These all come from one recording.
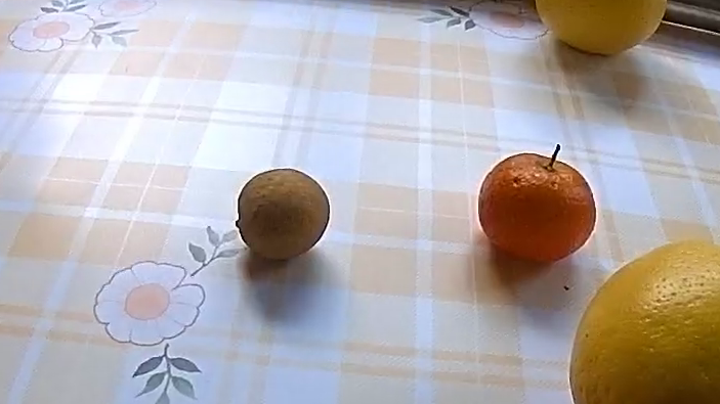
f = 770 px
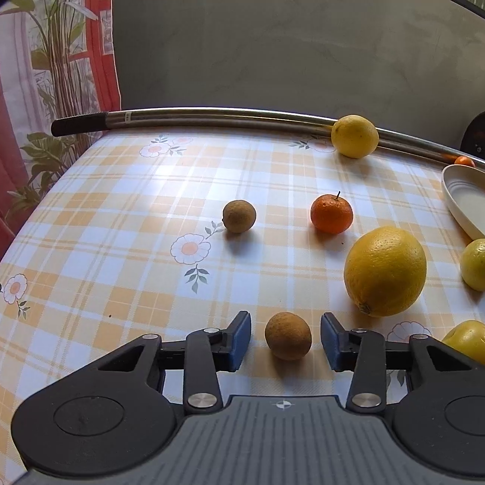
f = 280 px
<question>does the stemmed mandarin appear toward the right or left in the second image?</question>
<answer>right</answer>
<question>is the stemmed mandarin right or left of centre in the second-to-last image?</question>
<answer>right</answer>
